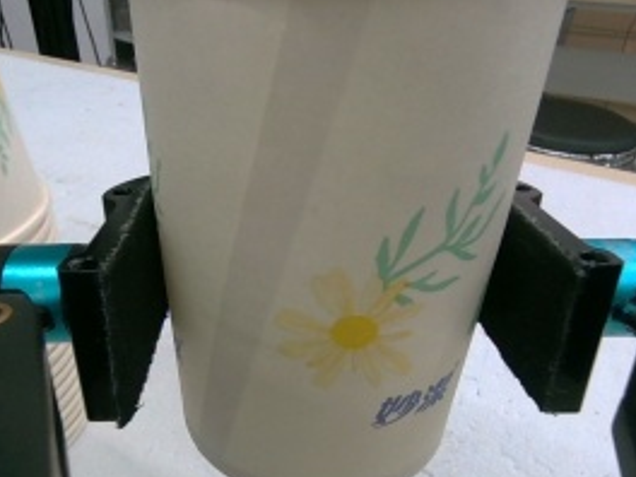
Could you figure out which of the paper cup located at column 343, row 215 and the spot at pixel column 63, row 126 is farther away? the spot at pixel column 63, row 126
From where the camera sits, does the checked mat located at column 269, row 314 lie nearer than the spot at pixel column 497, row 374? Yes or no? not found
